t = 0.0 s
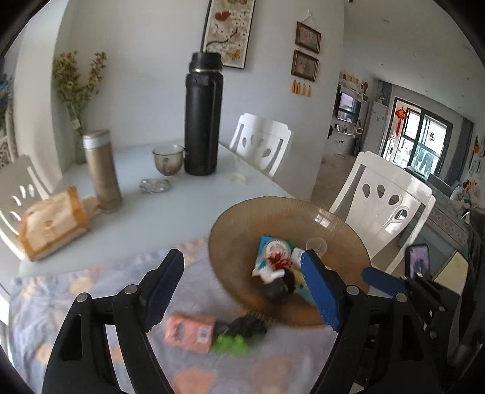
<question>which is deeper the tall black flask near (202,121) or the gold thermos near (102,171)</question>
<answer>tall black flask</answer>
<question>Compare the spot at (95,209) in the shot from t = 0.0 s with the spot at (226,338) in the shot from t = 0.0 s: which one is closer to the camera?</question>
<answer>spot at (226,338) in the shot from t = 0.0 s</answer>
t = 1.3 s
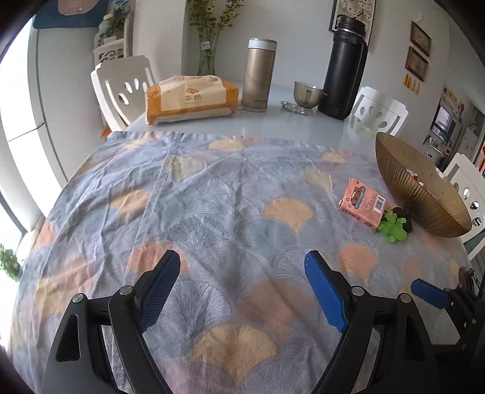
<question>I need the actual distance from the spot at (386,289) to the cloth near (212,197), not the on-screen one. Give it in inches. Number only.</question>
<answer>8.4</answer>
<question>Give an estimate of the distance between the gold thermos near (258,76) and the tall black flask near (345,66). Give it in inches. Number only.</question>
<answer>12.1</answer>
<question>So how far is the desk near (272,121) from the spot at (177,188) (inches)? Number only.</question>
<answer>11.5</answer>
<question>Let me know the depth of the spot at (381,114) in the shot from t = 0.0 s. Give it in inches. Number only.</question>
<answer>135.2</answer>
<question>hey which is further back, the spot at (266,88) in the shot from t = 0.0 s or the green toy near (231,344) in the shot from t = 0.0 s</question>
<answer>spot at (266,88) in the shot from t = 0.0 s</answer>
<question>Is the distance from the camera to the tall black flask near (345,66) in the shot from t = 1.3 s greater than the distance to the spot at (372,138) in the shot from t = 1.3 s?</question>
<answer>No</answer>
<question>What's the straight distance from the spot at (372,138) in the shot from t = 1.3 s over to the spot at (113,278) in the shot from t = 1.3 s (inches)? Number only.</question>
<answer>27.3</answer>
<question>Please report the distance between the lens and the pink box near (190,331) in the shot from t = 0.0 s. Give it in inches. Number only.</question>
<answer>7.0</answer>
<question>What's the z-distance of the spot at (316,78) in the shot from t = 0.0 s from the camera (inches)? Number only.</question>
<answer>43.4</answer>
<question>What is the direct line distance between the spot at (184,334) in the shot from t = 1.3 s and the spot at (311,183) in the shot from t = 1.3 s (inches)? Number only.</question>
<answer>8.8</answer>
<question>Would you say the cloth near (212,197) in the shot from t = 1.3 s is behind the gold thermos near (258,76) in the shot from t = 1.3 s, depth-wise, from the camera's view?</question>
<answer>No</answer>
